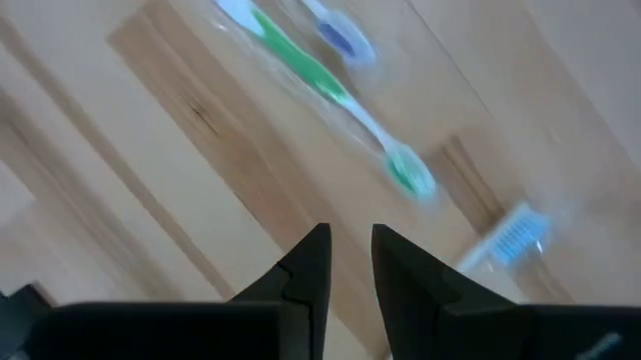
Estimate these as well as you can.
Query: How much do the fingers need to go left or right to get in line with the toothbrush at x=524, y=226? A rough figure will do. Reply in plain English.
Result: 10 cm to the right, approximately.
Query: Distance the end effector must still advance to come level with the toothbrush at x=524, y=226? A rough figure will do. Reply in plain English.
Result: Approximately 5 cm.
